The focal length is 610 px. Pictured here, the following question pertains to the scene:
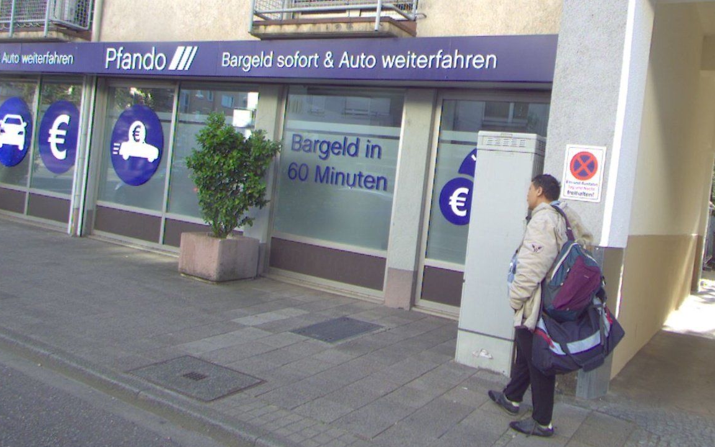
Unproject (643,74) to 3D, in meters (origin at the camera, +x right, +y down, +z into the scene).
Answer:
(2.19, -1.09, 4.46)

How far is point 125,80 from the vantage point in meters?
9.70

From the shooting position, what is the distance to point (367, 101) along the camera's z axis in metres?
9.04

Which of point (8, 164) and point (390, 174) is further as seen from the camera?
point (8, 164)

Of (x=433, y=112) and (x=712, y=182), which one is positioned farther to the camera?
(x=712, y=182)

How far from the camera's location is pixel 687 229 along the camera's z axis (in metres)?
9.61

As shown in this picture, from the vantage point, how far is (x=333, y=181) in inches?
300

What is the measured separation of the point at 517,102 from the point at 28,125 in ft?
29.3

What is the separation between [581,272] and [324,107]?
6.44 metres

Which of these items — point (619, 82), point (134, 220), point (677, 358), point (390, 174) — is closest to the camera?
point (619, 82)

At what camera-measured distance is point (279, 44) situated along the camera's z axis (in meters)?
7.38

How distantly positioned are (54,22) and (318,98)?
419cm

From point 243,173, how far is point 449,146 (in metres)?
2.51

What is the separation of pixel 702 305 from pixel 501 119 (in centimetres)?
549

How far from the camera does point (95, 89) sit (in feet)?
32.9

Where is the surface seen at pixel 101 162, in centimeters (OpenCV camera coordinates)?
(-397, -93, 1007)

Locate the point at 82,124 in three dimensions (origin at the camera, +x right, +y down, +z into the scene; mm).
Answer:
(-4284, -1506, 10114)

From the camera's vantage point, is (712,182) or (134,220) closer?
(134,220)

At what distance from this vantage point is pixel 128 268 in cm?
794

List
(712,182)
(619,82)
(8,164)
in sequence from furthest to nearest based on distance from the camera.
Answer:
(712,182) → (8,164) → (619,82)

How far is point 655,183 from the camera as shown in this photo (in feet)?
19.6

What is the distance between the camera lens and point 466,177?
660 cm

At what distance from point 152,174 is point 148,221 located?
69 cm
